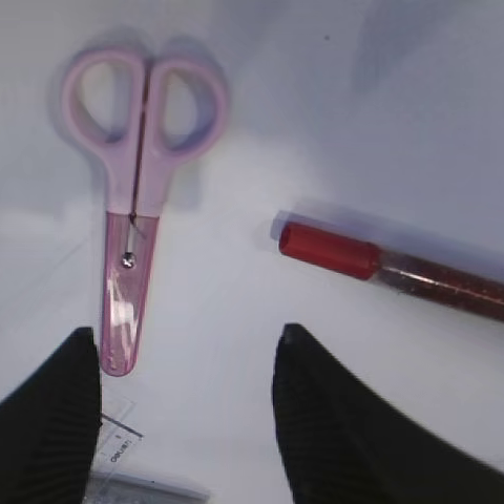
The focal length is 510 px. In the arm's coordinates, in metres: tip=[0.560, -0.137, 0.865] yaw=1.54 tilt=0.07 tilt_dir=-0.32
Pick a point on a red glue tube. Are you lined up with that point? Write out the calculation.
Red glue tube: at (398, 271)
Going straight down, the gripper lands at: (184, 208)
Offset right in the picture ≈ 0.077 m
Offset up in the picture ≈ -0.020 m
Picture right, in the arm's axes = (cos(yaw), sin(yaw)) = (cos(1.54), sin(1.54)) = (0.031, 1.000)
Picture up, in the arm's axes = (-sin(yaw), cos(yaw)) = (-1.000, 0.031)
Move = offset right × picture right + offset up × picture up = 0.077 × (0.031, 1.000) + (-0.020) × (-1.000, 0.031) = (0.022, 0.076) m
Goal = tip + move = (0.560, -0.137) + (0.022, 0.076) = (0.582, -0.061) m
Distance to move = √(0.022² + 0.076²) = 0.079 m
Lined up (within 0.02 m)? 0.079 ≥ 0.02, so no
